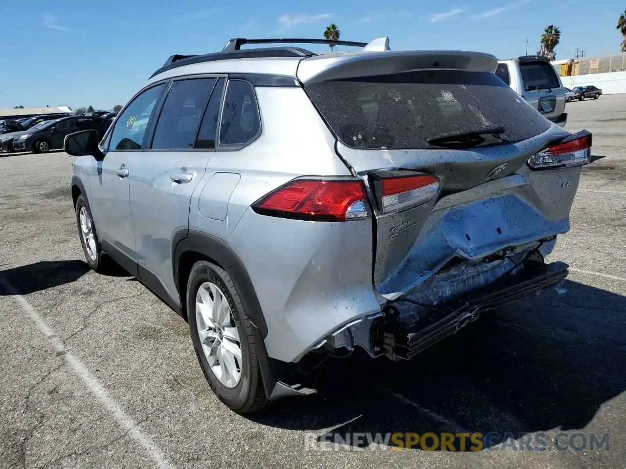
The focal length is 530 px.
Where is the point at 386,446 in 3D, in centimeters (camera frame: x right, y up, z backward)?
(37, -106, -264)

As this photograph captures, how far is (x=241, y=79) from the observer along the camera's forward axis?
2.94 metres

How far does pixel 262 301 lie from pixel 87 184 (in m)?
3.24

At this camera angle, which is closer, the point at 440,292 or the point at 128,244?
the point at 440,292

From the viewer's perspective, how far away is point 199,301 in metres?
3.11

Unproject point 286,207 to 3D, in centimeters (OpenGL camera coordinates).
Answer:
(-12, 12, -235)

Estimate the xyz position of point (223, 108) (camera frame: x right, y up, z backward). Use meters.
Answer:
(-0.52, 0.73, -3.05)

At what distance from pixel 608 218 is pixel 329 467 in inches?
219

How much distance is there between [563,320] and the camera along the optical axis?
3863mm

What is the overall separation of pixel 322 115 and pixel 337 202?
0.46 meters

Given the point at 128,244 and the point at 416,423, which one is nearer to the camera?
the point at 416,423

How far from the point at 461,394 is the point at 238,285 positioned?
144 centimetres

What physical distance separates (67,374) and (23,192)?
10214 millimetres

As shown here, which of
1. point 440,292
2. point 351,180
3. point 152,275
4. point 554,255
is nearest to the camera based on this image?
point 351,180

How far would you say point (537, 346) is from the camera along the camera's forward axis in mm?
3510

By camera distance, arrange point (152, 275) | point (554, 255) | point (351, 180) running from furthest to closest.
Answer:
point (554, 255) > point (152, 275) > point (351, 180)

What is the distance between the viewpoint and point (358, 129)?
2.42 meters

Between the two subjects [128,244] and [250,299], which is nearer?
[250,299]

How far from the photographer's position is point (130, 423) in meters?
2.94

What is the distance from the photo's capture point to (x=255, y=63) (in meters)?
2.87

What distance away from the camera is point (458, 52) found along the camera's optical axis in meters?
2.88

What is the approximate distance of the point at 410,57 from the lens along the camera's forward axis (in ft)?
8.73

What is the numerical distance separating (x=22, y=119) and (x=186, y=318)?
3954 cm
